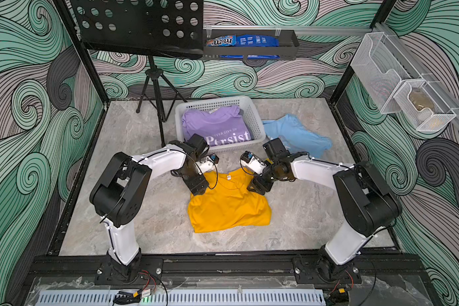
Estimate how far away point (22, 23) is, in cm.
72.6
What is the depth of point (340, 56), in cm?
109.4
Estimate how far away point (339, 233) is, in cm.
58.9
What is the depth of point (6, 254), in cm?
66.6
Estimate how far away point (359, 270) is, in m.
0.757
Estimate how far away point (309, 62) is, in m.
1.123
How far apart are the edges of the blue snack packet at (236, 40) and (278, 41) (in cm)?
16.9
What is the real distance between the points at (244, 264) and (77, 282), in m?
0.509
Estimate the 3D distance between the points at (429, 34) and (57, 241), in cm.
138.6
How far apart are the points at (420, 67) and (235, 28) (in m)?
0.631
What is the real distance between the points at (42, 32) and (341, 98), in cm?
132.2
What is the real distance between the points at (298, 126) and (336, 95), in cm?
31.2
